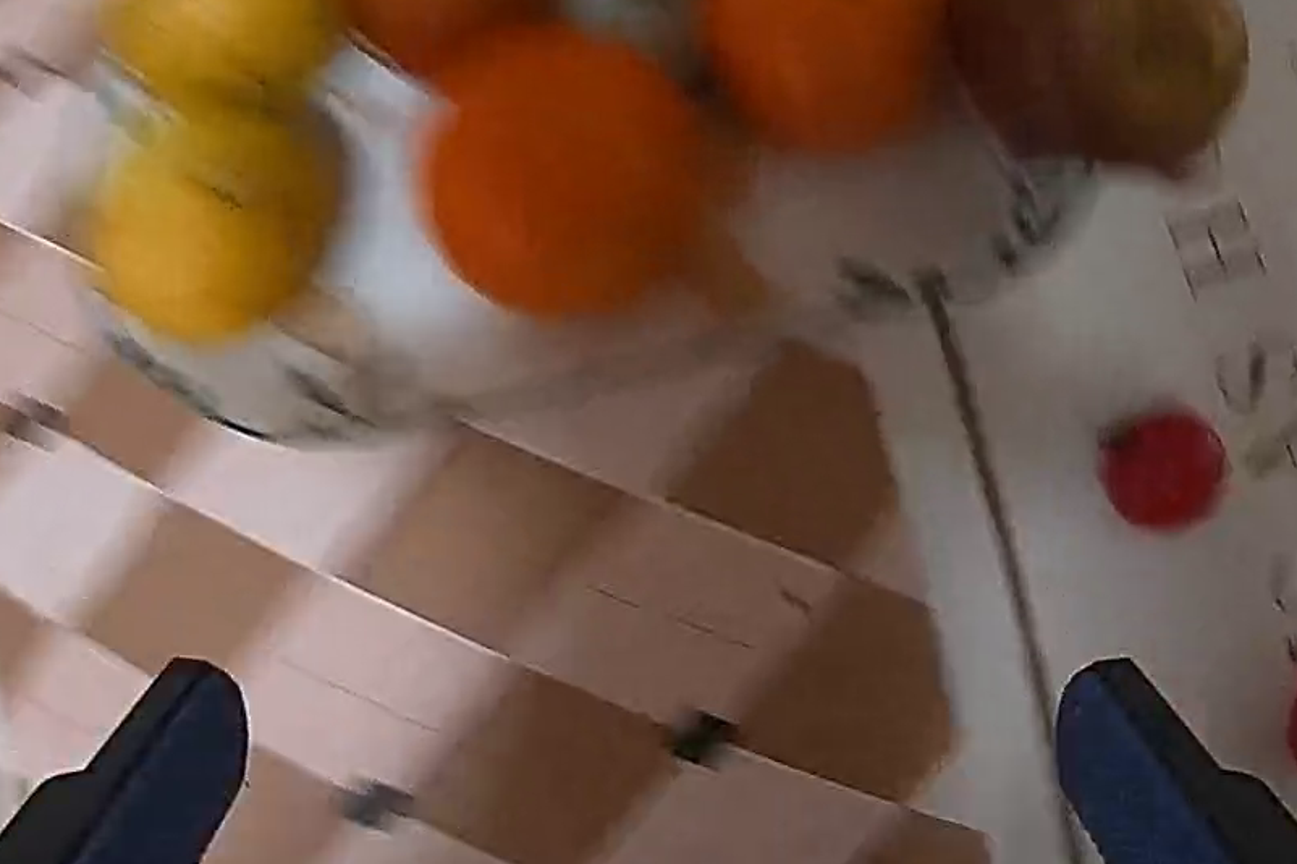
To reach the big orange seen at (561,156) starting at the yellow lemon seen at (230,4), which would be the wrong way to move in the image, left or right?
left
Would the right arm have the shorter reach to the yellow lemon, if arms stood at the photo's left and right edges?
no
